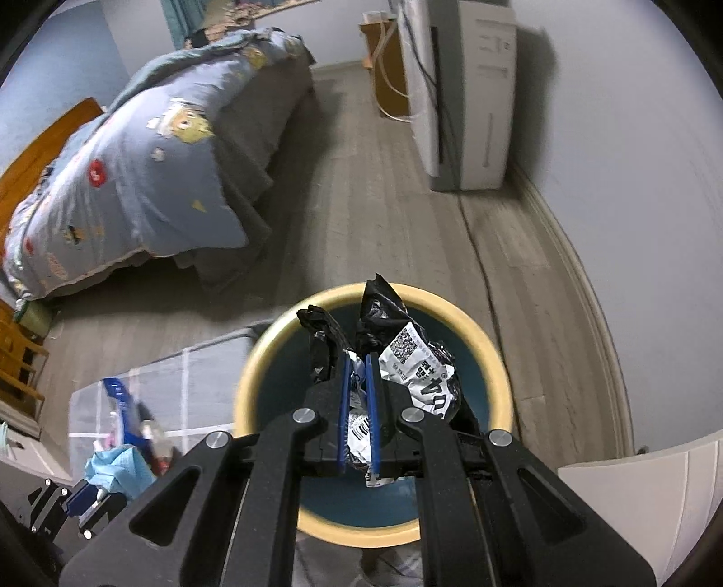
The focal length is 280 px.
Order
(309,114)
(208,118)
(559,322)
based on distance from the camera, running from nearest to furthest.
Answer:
(208,118) → (559,322) → (309,114)

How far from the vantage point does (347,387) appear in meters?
0.10

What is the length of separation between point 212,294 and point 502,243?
773 millimetres

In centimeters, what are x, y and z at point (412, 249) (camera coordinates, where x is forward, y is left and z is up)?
(65.4, -13.1, 11.3)

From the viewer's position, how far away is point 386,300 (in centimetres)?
14.9

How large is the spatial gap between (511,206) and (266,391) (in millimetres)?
763

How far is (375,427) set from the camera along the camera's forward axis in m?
0.07

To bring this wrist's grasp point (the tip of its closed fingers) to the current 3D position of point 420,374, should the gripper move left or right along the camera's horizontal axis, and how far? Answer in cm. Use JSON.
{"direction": "right", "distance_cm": 2.7}

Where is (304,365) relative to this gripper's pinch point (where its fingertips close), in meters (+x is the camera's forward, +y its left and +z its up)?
(0.193, 0.065, -0.047)

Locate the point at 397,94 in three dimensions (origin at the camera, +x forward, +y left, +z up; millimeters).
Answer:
(1010, -181, 914)

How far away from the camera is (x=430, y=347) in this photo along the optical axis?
0.13 metres

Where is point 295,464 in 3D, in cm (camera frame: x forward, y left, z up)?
(6.0, 1.6, -4.3)

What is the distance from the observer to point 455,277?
59.0 cm

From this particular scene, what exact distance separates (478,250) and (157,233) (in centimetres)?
72.9

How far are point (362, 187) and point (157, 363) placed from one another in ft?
2.40

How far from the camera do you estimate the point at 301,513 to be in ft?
0.59

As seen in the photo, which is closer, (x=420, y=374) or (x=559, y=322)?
(x=420, y=374)

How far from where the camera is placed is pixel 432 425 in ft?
0.23

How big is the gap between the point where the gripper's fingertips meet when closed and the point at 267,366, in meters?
0.18

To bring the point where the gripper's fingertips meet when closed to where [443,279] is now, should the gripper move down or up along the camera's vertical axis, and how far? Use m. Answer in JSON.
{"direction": "up", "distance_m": 0.073}

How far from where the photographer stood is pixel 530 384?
0.43 meters

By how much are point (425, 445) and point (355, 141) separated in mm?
1168

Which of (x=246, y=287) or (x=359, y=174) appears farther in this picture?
(x=359, y=174)

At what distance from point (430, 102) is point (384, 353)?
0.66m

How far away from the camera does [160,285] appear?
2.499 feet

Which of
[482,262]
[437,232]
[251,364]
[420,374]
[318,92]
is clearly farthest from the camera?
[318,92]

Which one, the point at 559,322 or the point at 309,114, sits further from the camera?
the point at 309,114
